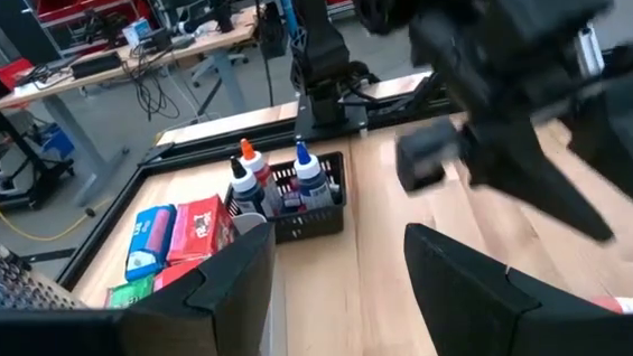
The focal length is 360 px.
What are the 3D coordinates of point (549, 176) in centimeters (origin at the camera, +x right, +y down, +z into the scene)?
(13.0, -0.1, 20.5)

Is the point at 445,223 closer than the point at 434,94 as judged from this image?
Yes

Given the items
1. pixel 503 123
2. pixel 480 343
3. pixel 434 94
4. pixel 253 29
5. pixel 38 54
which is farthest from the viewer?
pixel 38 54

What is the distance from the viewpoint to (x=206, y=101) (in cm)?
319.5

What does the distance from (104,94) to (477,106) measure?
4.92 meters

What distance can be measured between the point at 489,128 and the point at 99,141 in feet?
11.77

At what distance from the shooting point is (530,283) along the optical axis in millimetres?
68

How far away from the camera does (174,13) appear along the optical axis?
11.036ft

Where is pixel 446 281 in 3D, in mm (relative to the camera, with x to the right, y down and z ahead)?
(29, 23, 81)

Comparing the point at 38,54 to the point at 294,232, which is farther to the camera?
the point at 38,54

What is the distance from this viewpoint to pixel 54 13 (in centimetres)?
402.9

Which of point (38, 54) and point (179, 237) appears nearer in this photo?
point (179, 237)

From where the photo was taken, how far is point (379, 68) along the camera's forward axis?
3035 millimetres

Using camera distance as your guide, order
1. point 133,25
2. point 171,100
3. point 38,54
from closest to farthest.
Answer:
point 133,25
point 171,100
point 38,54

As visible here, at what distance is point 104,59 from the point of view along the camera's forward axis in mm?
1894

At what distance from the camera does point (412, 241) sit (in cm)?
10.0

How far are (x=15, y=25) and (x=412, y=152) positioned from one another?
570.4cm

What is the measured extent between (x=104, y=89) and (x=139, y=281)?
195.96 inches

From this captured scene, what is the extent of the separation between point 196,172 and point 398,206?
37.1 cm

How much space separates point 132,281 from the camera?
0.28m

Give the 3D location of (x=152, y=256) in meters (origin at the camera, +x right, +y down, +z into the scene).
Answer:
(-0.132, 0.064, 0.288)

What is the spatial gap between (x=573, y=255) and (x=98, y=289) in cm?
54.7

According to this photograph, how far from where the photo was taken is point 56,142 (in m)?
2.86
